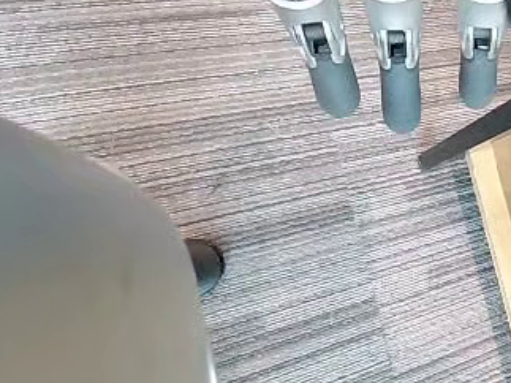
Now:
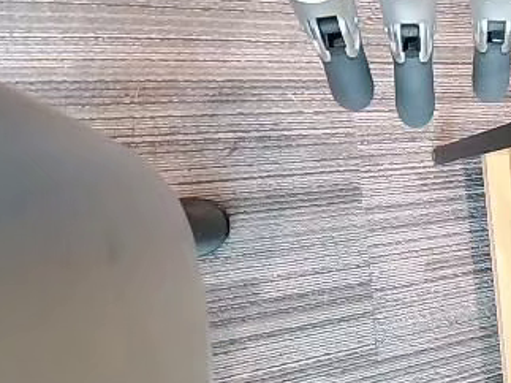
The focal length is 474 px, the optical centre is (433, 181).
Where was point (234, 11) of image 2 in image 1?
[199, 49]
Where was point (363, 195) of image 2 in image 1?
[354, 212]
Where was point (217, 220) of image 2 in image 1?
[211, 258]
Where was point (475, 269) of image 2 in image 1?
[478, 270]
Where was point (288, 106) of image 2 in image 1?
[267, 135]
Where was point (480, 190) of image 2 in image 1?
[470, 190]
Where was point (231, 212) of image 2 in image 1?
[224, 249]
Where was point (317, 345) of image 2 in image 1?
[330, 370]
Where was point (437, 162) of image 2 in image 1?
[424, 168]
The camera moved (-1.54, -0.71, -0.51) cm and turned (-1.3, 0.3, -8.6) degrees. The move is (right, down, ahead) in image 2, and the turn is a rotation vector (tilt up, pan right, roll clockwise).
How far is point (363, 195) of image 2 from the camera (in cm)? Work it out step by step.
Same point in image 1: (354, 212)
Lens distortion: small
Without the rotation = (354, 212) rotated by (1.3, -0.3, 8.6) degrees = (349, 189)
Disparity in x = 349 - 363 = -14 px
Pixels from centre = 349 - 433 = -84 px
Depth = (focal length · move right - pixels from centre · move ahead) / disparity = (474 · (-1.54) - (-84) · (-0.51)) / (-14) = (-729.96 - 42.84) / (-14) = -772.8 / (-14) = 55.2 cm
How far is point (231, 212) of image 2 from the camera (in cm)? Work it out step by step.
Same point in image 1: (224, 249)
Lens distortion: small
Without the rotation = (224, 249) rotated by (1.3, -0.3, 8.6) degrees = (214, 206)
Disparity in x = 214 - 231 = -17 px
Pixels from centre = 214 - 433 = -219 px
Depth = (focal length · move right - pixels from centre · move ahead) / disparity = (474 · (-1.54) - (-219) · (-0.51)) / (-17) = (-729.96 - 111.69) / (-17) = -841.65 / (-17) = 49.5 cm
